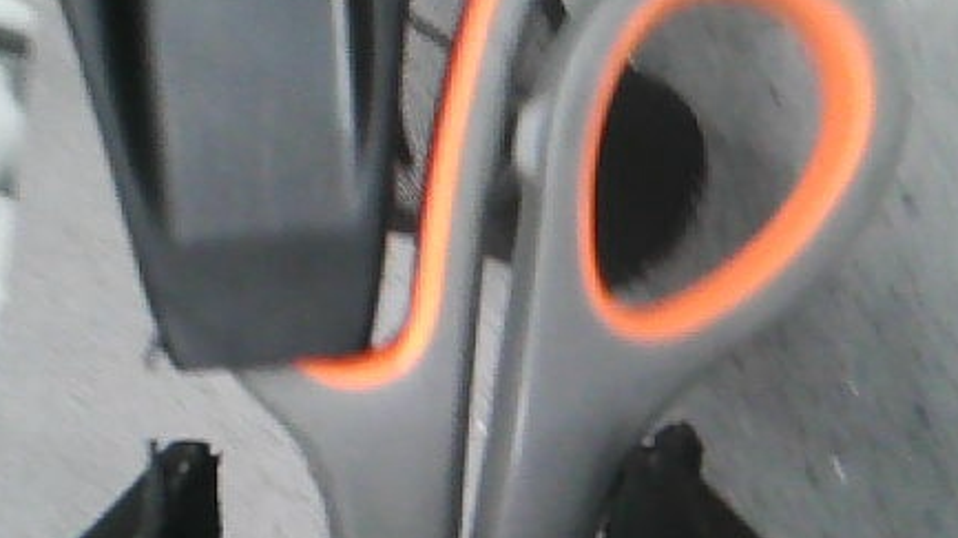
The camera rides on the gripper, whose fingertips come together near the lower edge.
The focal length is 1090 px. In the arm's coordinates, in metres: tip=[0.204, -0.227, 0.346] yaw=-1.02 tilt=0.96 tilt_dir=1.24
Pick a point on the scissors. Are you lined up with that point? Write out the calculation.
Scissors: pixel (594, 344)
Going straight down, the gripper lands at: (413, 520)
Error right in the picture ≈ 0.022 m
Error up in the picture ≈ 0.016 m
Picture right, in the arm's axes = (cos(yaw), sin(yaw)) = (cos(-1.02), sin(-1.02)) = (0.523, -0.852)
Picture up, in the arm's axes = (-sin(yaw), cos(yaw)) = (0.852, 0.523)
Move = error right · picture right + error up · picture up = 0.022 · (0.523, -0.852) + 0.016 · (0.852, 0.523) = (0.025, -0.010) m
Target = tip + move = (0.204, -0.227) + (0.025, -0.010) = (0.229, -0.237) m
Length of the move = √(0.025² + (-0.010)²) = 0.027 m
Lined up (within 0.02 m)? 0.027 ≥ 0.02, so no
